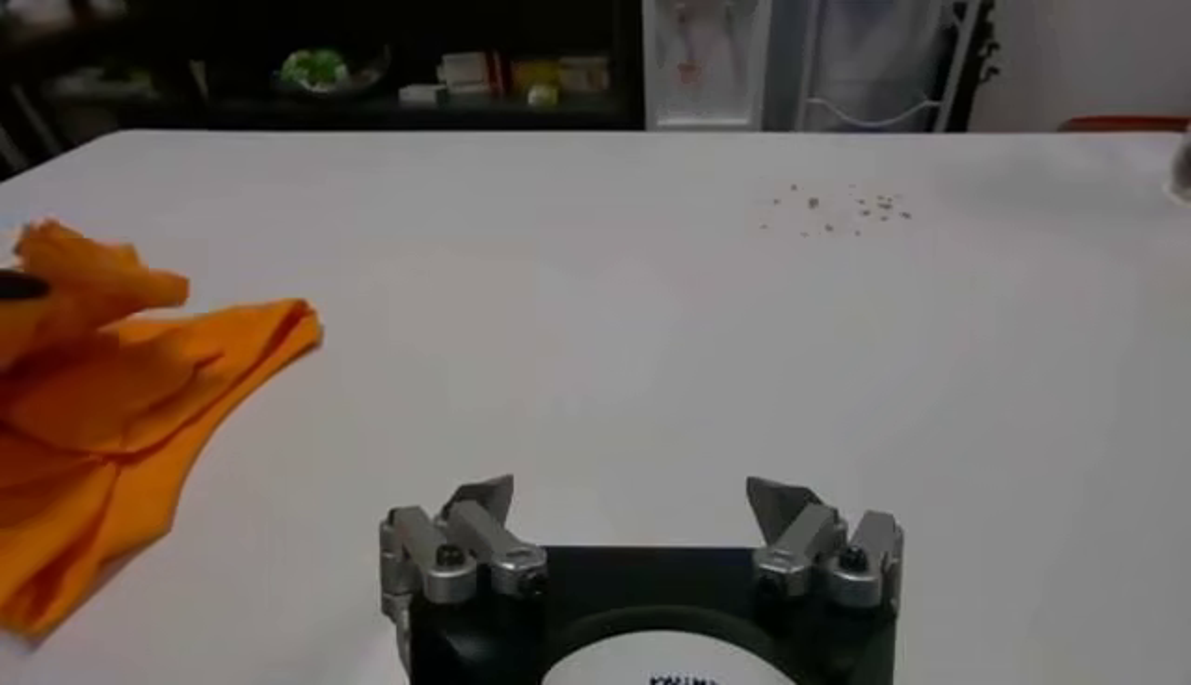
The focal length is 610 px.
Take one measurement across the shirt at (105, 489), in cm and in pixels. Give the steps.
Actual span ≈ 18.9 cm
Endpoints: (64, 620), (175, 274)
Apparent span = sqrt((175 - 64)^2 + (620 - 274)^2) = 363 px
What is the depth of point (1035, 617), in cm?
23.2
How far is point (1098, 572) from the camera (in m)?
0.244
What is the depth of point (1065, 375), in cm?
32.9
